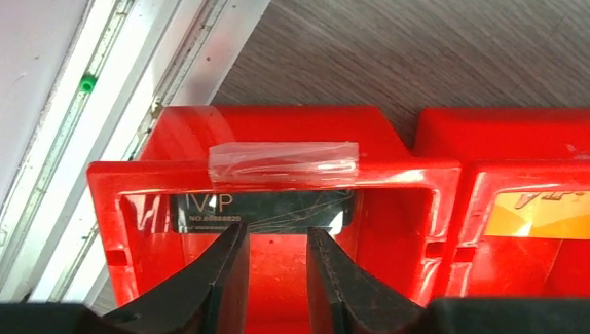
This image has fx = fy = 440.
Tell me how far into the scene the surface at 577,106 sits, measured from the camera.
Roughly 221mm from the viewpoint.
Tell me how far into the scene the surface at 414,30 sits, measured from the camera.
Roughly 198mm from the viewpoint.
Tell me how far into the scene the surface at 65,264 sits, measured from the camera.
Roughly 276mm from the viewpoint.
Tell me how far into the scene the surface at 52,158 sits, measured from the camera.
Roughly 268mm from the viewpoint.
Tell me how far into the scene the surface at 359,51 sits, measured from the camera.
Roughly 201mm from the viewpoint.
